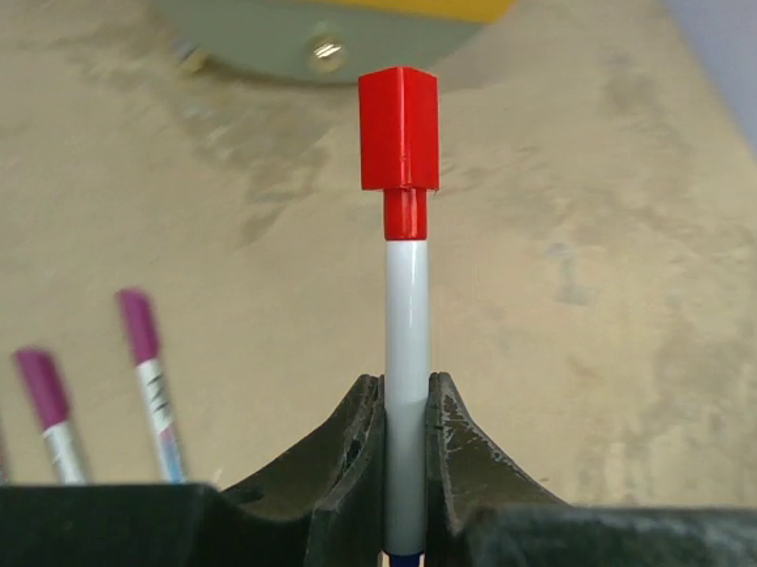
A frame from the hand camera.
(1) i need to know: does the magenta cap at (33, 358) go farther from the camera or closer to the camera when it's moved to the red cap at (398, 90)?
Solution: closer
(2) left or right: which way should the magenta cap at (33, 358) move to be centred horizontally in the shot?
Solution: right
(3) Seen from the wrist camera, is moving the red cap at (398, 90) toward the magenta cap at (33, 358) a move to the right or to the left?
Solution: left
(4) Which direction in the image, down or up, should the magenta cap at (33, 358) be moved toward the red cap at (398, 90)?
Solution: up
